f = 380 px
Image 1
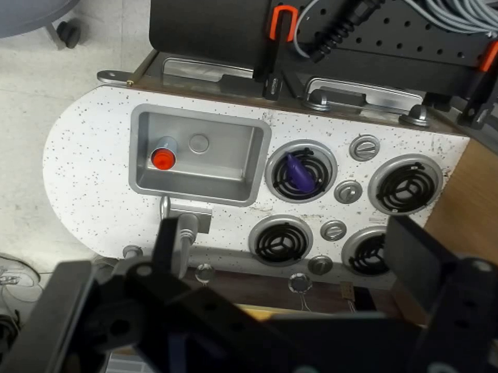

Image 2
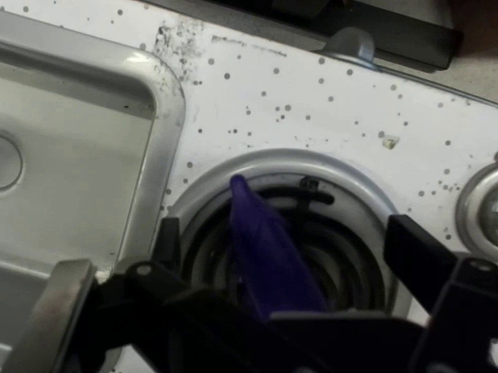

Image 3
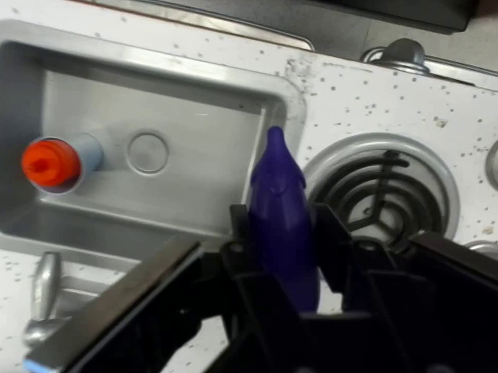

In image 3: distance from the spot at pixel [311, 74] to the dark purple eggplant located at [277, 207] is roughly seventeen centimetres
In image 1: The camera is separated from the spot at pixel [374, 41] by forty-nine centimetres.
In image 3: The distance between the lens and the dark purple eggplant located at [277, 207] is fifteen centimetres.
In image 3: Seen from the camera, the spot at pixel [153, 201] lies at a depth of thirty-nine centimetres.
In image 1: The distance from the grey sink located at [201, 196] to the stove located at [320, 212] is twenty-five centimetres.
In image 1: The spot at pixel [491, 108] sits fifty centimetres from the camera.
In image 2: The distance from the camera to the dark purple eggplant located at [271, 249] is sixteen centimetres.
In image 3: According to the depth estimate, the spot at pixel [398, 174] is thirty centimetres from the camera.
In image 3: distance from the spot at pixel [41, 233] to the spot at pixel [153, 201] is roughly eleven centimetres
